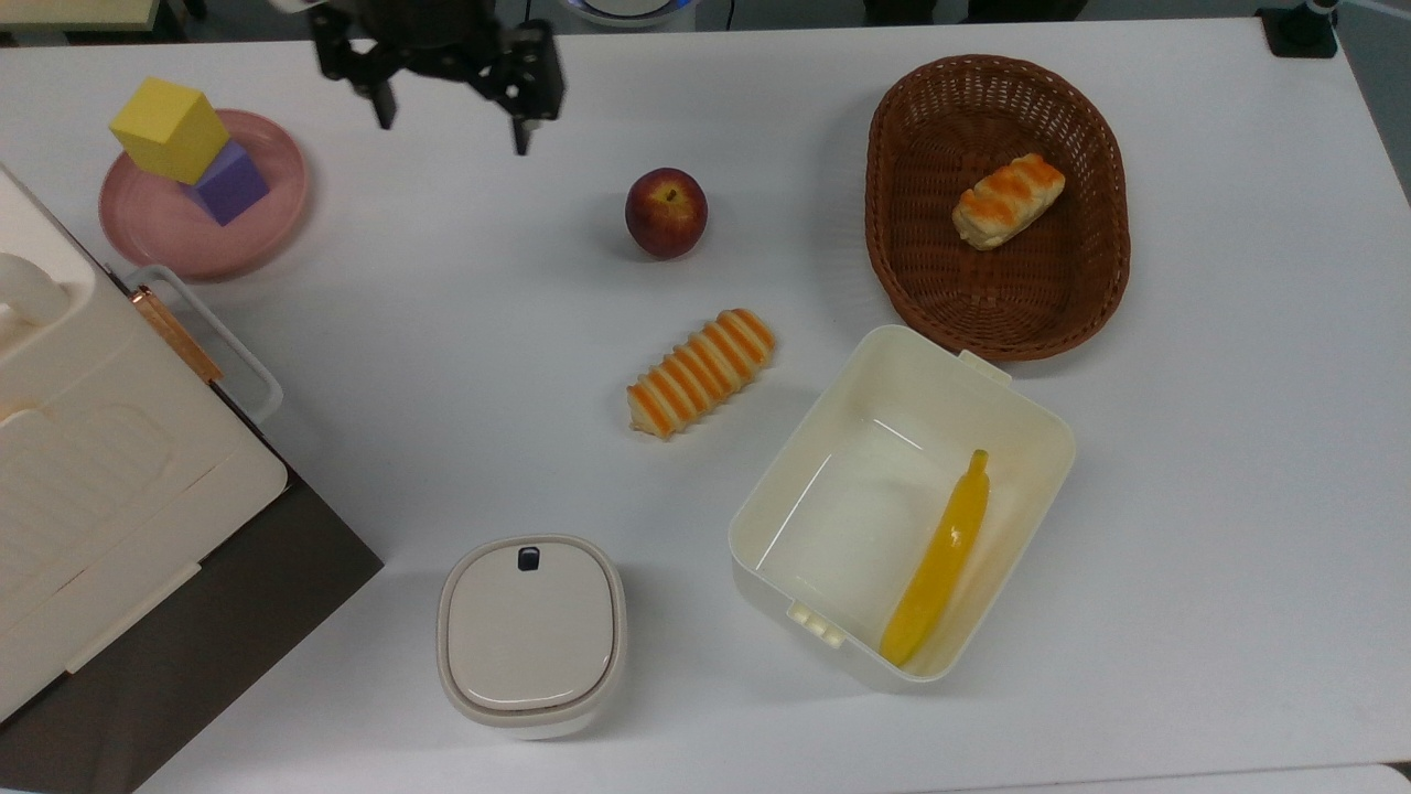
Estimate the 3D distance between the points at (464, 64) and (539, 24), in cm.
5.0
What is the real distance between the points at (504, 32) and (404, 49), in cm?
5.9
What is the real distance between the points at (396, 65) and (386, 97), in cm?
6.3
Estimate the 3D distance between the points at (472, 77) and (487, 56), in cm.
1.8
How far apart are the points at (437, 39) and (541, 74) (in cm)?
6.7
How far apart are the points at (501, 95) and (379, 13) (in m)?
0.09
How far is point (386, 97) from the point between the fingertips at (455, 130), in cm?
4.8
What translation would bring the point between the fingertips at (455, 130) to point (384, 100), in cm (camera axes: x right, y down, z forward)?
-4.1, -1.4, -2.2
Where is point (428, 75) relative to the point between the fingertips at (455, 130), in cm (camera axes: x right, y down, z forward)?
-0.1, -1.7, -6.3
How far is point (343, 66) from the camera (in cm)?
61.5
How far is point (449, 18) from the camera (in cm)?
53.4
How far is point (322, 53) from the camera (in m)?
0.60
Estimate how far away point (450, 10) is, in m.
0.53
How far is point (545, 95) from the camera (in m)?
0.60
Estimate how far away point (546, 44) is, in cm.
58.1
